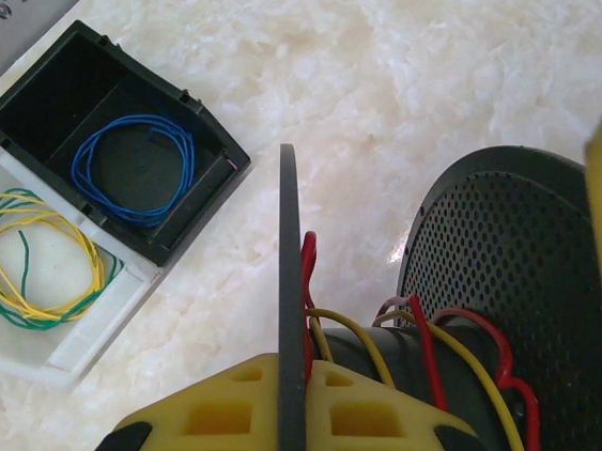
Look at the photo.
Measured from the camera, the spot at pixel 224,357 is 356mm away.
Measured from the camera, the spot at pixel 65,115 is 384mm away.
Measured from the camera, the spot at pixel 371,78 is 415mm away.
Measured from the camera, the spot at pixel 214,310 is 366mm away.
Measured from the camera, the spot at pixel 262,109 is 409mm away.
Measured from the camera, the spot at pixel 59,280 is 368mm away.
